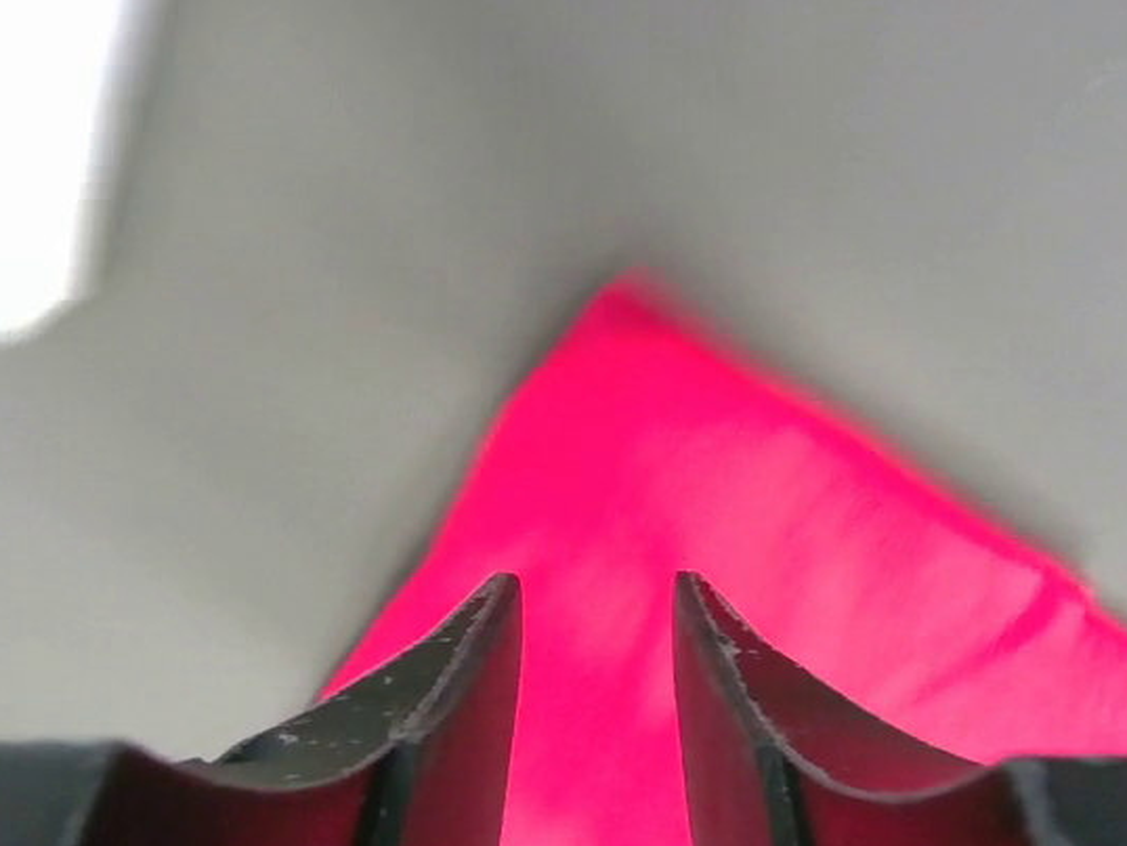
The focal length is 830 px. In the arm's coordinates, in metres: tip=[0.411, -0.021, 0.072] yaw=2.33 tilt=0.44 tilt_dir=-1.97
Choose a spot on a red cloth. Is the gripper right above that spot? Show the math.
Red cloth: pixel (645, 458)
Going straight down, the gripper lands at: (640, 455)
Gap right in the picture ≈ 0.001 m
Gap up in the picture ≈ -0.001 m
Picture right, in the arm's axes = (cos(yaw), sin(yaw)) = (cos(2.33), sin(2.33)) = (-0.688, 0.725)
Picture up, in the arm's axes = (-sin(yaw), cos(yaw)) = (-0.725, -0.688)
Move = gap right × picture right + gap up × picture up = 0.001 × (-0.688, 0.725) + (-0.001) × (-0.725, -0.688) = (0.000, 0.001) m
Target = tip + move = (0.411, -0.021) + (0.000, 0.001) = (0.411, -0.020) m
Length of the move = √(0.000² + 0.001²) = 0.001 m
Lined up (within 0.02 m)? 0.001 < 0.02, so yes
